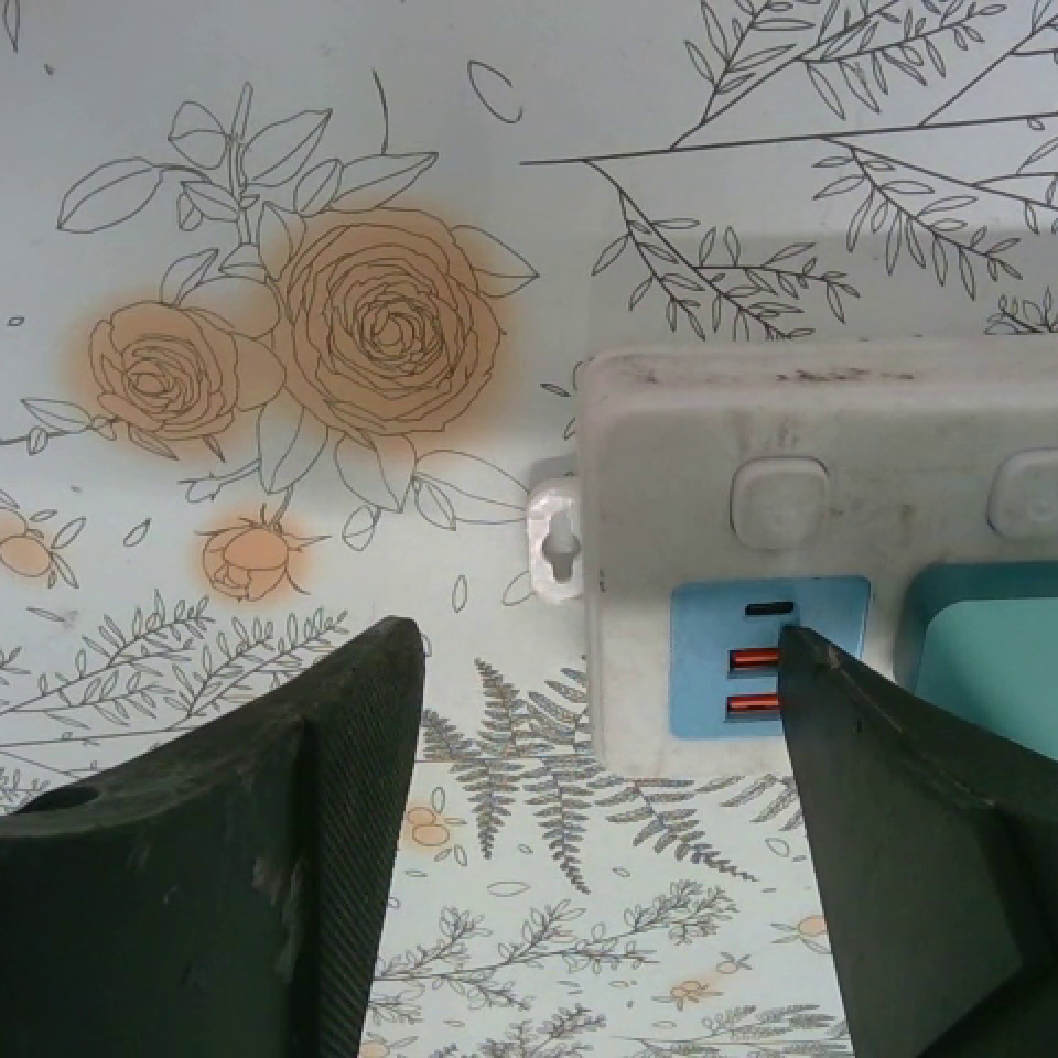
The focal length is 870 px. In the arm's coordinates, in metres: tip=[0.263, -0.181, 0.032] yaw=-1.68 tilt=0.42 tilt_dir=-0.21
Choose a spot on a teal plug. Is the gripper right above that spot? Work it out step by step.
Teal plug: pixel (1041, 664)
Where the gripper would land: (598, 639)
Error right in the picture ≈ 0.062 m
Error up in the picture ≈ 0.011 m, ignoring height (the point only appears below the landing spot because of the viewpoint)
Picture right, in the arm's axes = (cos(yaw), sin(yaw)) = (cos(-1.68), sin(-1.68)) = (-0.109, -0.994)
Picture up, in the arm's axes = (-sin(yaw), cos(yaw)) = (0.994, -0.109)
Move = error right × picture right + error up × picture up = 0.062 × (-0.109, -0.994) + 0.011 × (0.994, -0.109) = (0.004, -0.063) m
Goal = tip + move = (0.263, -0.181) + (0.004, -0.063) = (0.267, -0.244) m
Length of the move = √(0.004² + (-0.063)²) = 0.063 m
Lined up (within 0.02 m)? 0.063 ≥ 0.02, so no
